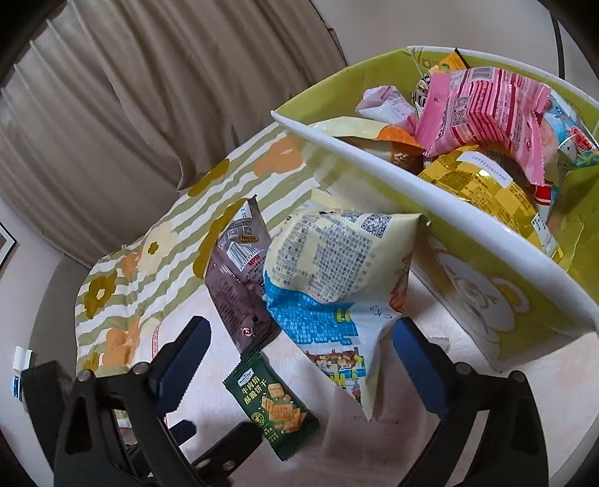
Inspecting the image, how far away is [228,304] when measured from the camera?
8.06 inches

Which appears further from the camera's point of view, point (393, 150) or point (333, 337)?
point (393, 150)

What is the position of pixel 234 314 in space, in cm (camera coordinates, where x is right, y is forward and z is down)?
(-6.3, 20.7, 5.6)

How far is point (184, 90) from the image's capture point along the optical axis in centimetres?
83.8

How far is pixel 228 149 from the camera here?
1.229 m

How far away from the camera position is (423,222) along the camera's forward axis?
8.7 centimetres

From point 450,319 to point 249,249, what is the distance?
0.177m

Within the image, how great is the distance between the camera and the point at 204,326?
98 mm

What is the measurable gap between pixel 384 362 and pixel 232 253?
0.499ft

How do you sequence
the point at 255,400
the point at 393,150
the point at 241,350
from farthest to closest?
the point at 241,350
the point at 255,400
the point at 393,150

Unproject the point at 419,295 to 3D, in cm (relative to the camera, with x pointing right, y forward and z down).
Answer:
(9.7, 16.9, 3.2)

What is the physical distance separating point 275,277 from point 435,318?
12.8cm

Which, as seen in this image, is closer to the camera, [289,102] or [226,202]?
[289,102]

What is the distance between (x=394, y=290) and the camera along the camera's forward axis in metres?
0.111

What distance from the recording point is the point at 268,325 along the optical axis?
20.6 cm

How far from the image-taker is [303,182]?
2.229ft

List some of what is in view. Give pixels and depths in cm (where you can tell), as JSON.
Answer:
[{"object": "pink packet", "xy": [483, 101]}, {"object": "beige curtain", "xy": [149, 94], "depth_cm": 75.2}, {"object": "box", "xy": [468, 289], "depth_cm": 9.0}]

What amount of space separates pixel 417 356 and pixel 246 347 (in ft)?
0.568
